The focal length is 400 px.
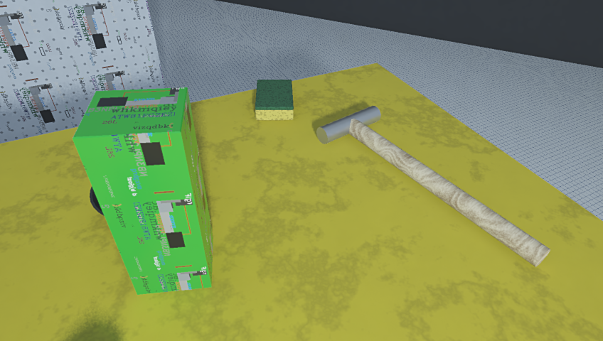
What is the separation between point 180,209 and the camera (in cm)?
33.7

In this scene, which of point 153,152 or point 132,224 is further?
point 132,224

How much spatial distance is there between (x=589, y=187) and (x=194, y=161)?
1.71m

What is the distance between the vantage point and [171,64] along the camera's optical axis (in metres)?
2.25

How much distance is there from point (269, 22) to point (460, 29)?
4.119 feet

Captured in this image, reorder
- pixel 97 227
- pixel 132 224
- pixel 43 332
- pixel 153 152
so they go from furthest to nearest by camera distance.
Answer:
pixel 97 227
pixel 43 332
pixel 132 224
pixel 153 152

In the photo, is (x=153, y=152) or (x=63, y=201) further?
(x=63, y=201)

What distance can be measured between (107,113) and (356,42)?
95.85 inches

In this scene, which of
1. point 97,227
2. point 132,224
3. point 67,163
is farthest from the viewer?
point 67,163

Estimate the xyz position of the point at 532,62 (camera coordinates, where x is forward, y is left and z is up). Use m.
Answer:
(2.410, -1.381, 0.649)

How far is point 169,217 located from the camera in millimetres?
341

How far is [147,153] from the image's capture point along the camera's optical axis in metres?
0.29

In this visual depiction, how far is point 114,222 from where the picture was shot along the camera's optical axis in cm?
33.5

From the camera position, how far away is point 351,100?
709 millimetres

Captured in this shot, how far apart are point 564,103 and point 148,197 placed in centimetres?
228.8

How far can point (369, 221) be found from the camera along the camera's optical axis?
49.0 centimetres

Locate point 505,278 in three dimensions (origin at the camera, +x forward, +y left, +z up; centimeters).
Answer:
(43.3, -21.9, -11.6)

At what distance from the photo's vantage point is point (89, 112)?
303 millimetres

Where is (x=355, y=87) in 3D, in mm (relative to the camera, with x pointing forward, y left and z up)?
(747, -100, 155)

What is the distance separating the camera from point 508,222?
0.46 metres

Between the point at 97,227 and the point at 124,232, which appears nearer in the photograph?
the point at 124,232

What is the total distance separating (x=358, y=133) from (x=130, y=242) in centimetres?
36.1

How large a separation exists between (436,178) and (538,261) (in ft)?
0.48
